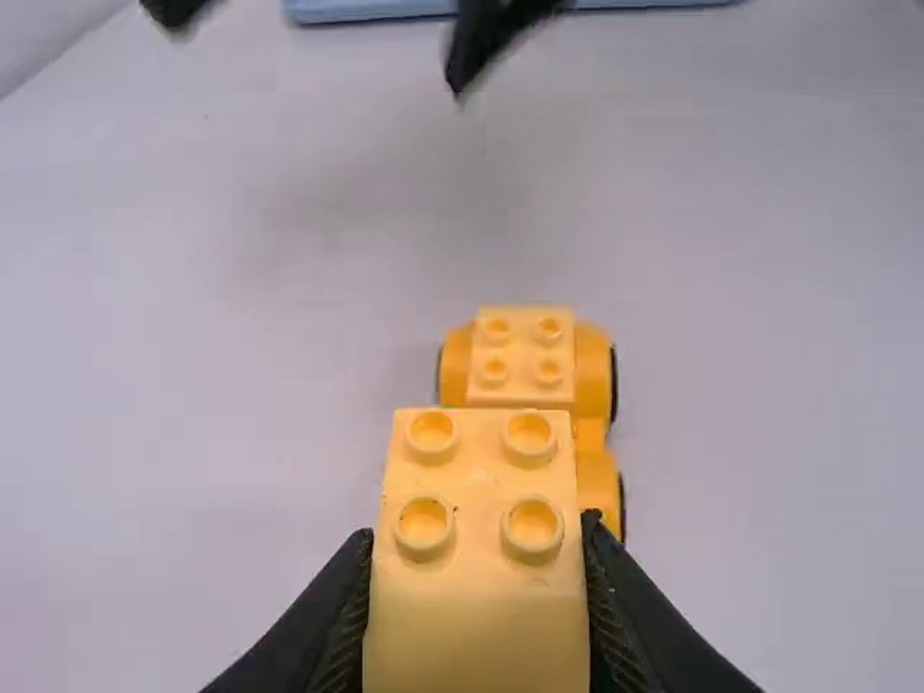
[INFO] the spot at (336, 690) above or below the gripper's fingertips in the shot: below
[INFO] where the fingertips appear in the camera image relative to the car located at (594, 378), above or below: below
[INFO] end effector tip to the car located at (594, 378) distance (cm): 8.4
